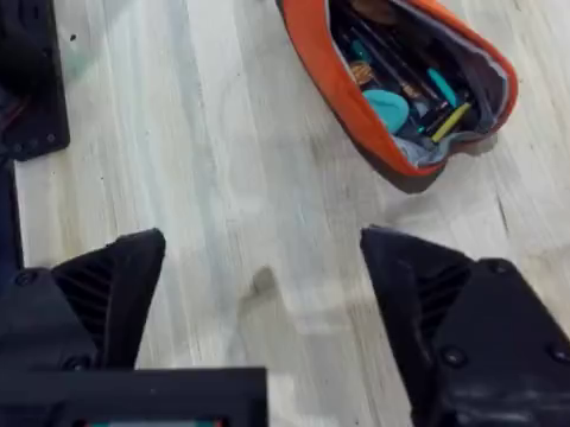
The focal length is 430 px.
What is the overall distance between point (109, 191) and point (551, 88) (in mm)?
401

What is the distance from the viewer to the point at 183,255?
40.2cm

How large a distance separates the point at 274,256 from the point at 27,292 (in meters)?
0.265

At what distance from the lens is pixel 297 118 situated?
39.5cm

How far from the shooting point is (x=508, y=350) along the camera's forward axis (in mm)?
108

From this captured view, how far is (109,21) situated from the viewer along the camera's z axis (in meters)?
0.446

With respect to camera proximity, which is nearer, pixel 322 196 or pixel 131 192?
pixel 322 196

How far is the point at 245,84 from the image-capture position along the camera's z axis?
40.9cm

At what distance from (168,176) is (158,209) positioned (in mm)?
33

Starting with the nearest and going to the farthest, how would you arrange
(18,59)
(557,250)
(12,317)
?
(12,317) → (557,250) → (18,59)

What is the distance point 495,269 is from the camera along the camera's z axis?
0.135 metres

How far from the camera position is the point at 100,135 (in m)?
0.433

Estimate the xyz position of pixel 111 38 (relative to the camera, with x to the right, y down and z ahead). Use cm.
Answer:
(-18.3, -18.4, 44.3)

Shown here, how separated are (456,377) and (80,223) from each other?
40.8 cm

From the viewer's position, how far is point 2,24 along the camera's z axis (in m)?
0.382

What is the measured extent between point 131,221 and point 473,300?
356 mm

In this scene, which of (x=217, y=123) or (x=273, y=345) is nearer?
(x=273, y=345)

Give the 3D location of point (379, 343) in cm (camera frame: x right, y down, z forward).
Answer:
(7.6, 10.6, 36.1)

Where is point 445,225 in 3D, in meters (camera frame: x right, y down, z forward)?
(0.130, 0.010, 0.361)

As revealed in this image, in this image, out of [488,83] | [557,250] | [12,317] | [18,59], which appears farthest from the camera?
[18,59]

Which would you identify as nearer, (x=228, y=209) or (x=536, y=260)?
(x=536, y=260)

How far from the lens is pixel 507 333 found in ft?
0.370

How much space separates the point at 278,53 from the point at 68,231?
27.3 centimetres
